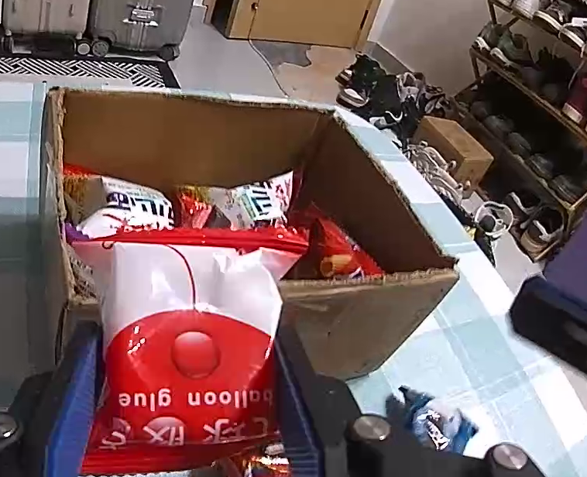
| depth at the surface at (5, 38) | 155.3 cm |
| depth reading for the surface at (97, 194) | 30.4 cm |
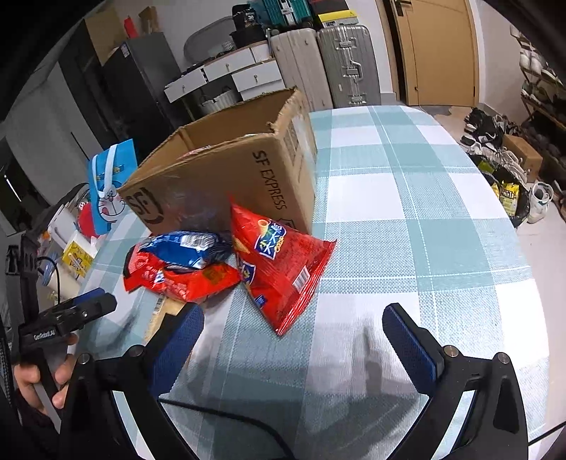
| depth at the surface at (233, 392) | 14.4 cm |
| depth reading for the surface at (428, 177) | 23.0 cm |
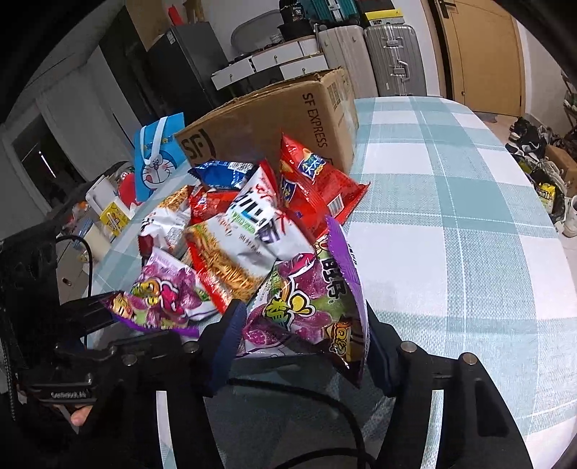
| depth at the surface at (424, 131) | 27.1 cm |
| depth reading for the surface at (198, 240) | 16.5 cm |
